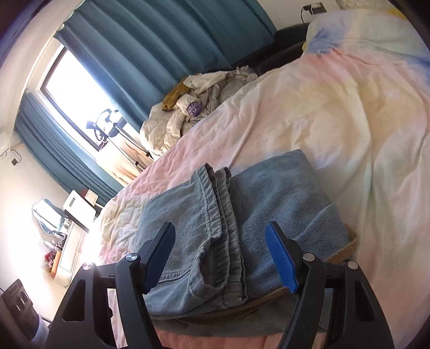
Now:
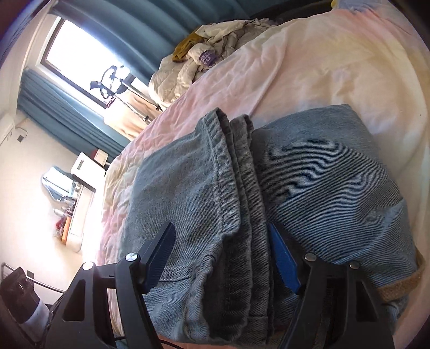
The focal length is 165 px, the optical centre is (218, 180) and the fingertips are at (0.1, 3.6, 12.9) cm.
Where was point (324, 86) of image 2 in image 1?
[286, 137]
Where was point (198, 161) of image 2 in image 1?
[194, 201]
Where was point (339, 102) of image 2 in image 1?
[296, 148]
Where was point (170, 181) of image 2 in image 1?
[174, 215]
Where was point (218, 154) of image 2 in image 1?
[207, 195]
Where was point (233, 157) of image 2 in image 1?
[217, 196]
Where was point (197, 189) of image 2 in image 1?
[194, 218]
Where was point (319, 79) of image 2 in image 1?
[282, 131]
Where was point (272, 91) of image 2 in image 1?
[247, 145]
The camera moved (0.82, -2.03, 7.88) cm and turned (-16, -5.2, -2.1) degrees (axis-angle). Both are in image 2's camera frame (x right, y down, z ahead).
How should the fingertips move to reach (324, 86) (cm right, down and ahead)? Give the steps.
Same point in image 1: (286, 137)
Lens distortion: too large to triangulate
Depth by eye ≈ 18.3 cm
Right of the camera ≈ 16.4 cm
Down from the camera ≈ -14.4 cm
Offset = (right, down, depth) − fingertips = (16.4, -14.4, 18.3) − (0.1, 3.6, 12.9) = (16.3, -18.0, 5.4) cm
Would closing now pinch that exact spot? no
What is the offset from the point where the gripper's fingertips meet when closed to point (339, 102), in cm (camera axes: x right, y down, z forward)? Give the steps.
Same point in image 1: (296, 148)
Lens distortion: too large to triangulate
Depth by eye ≈ 16.1 cm
Right of the camera ≈ 16.7 cm
Down from the camera ≈ -10.7 cm
Offset = (right, down, depth) − fingertips = (16.7, -10.7, 16.1) − (0.1, 3.6, 12.9) = (16.6, -14.3, 3.2) cm
Would closing now pinch that exact spot? no
